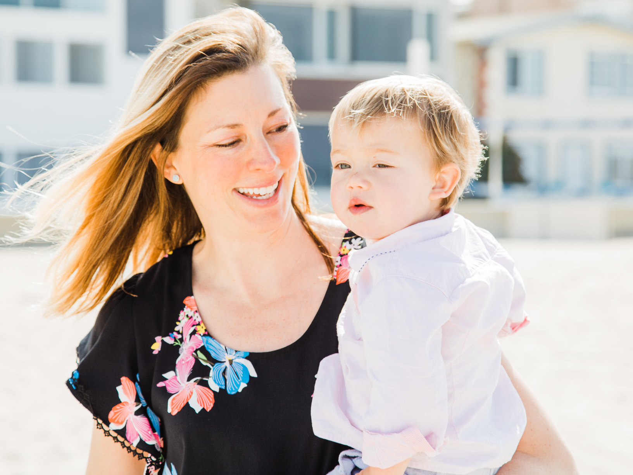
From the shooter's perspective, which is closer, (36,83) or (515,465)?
(515,465)

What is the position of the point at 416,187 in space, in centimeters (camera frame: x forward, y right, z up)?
(152, 24, 12)

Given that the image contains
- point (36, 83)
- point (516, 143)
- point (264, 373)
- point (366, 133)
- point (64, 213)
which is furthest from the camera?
point (516, 143)

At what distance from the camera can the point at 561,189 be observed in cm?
2286

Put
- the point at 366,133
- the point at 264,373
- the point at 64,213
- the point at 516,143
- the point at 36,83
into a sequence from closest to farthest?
the point at 366,133, the point at 264,373, the point at 64,213, the point at 36,83, the point at 516,143

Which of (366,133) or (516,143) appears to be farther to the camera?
(516,143)

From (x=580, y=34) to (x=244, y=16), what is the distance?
25507mm

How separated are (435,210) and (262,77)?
78cm

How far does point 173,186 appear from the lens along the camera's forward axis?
96.3 inches

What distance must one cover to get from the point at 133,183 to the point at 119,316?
53cm

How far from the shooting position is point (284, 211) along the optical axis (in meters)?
2.05

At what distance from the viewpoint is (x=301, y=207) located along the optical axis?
2.36 metres

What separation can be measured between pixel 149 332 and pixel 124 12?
18456mm

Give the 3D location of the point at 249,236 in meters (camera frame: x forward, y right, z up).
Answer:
(2.09, -0.22, 0.00)

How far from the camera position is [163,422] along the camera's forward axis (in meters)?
1.89

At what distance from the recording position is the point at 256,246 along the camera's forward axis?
2117 millimetres

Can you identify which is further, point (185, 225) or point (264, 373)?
point (185, 225)

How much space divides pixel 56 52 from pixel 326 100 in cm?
807

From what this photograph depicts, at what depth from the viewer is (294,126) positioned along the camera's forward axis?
7.00ft

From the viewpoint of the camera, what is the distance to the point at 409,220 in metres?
1.54

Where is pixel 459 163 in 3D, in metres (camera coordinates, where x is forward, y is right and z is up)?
(1.57, 0.35, 0.18)

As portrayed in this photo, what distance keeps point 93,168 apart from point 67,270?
1.25ft

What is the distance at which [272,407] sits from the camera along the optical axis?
1.79 metres
